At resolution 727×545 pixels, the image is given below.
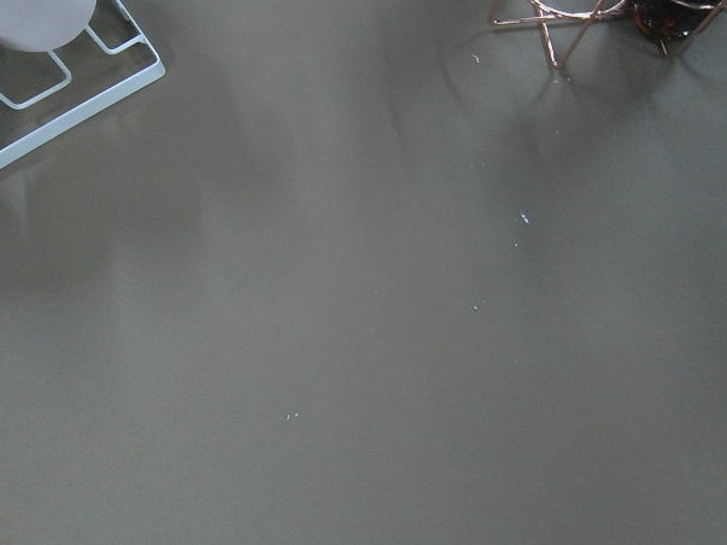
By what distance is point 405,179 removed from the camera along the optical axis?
384 millimetres

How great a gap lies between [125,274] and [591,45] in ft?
1.212

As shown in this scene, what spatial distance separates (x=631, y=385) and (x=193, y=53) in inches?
14.70

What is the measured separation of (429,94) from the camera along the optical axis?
15.79 inches

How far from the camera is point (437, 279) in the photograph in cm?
36.7

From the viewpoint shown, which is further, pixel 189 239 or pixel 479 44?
pixel 479 44

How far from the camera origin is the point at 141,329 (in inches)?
13.86

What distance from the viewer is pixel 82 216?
0.369m

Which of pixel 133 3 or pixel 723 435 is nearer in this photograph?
pixel 723 435

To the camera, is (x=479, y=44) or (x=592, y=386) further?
(x=479, y=44)

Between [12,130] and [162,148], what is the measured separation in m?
0.102

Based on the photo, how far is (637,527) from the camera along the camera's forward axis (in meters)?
0.333

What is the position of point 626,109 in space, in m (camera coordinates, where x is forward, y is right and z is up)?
(0.404, 0.190, 0.118)

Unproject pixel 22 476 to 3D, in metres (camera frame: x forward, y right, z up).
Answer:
(0.328, -0.200, -0.120)

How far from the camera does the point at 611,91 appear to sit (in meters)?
0.408

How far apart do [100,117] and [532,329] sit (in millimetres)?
325

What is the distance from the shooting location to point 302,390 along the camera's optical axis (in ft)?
1.136

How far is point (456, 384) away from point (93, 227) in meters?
0.256

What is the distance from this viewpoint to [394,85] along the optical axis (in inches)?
15.83

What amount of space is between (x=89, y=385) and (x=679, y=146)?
42.7cm

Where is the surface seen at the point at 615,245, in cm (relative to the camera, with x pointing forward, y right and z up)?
(37.8, 17.0, 1.8)
